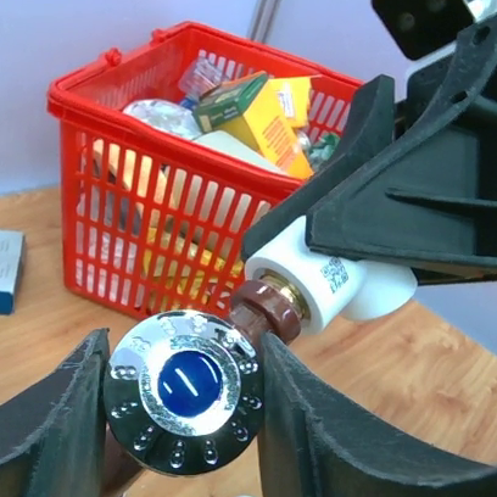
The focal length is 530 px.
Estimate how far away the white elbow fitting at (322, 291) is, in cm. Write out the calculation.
True size ~ 3.0 cm
Opposite edges: (303, 331), (339, 258)
Apparent size = sqrt((339 - 303)**2 + (331 - 258)**2) = 81 px
Distance from the camera = focal length * true size / apparent size = 530 * 3.0 / 81 = 19.6 cm
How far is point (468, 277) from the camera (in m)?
0.200
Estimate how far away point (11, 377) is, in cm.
50.2
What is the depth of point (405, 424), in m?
0.586
